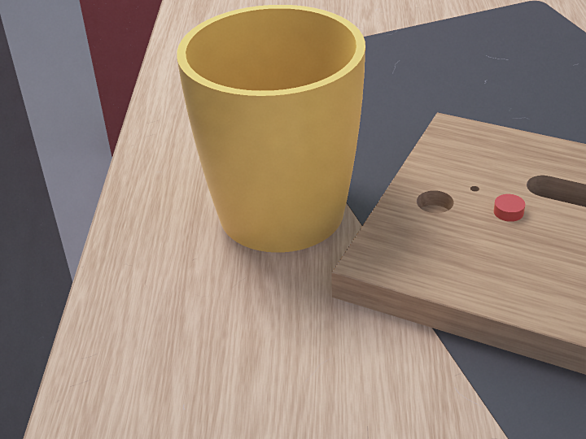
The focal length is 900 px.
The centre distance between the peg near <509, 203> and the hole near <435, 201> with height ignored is 1.6 inches.
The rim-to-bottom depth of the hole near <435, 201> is 0.4 inches.
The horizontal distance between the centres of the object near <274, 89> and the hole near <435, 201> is 3.4 inches.
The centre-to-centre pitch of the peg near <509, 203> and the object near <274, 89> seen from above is 5.0 inches.
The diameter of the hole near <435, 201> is 0.8 inches.
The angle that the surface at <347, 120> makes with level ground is 86°.
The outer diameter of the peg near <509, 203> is 0.6 inches.
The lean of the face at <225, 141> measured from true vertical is 4°.
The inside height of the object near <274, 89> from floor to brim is 4.1 inches.
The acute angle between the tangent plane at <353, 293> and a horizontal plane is 90°.
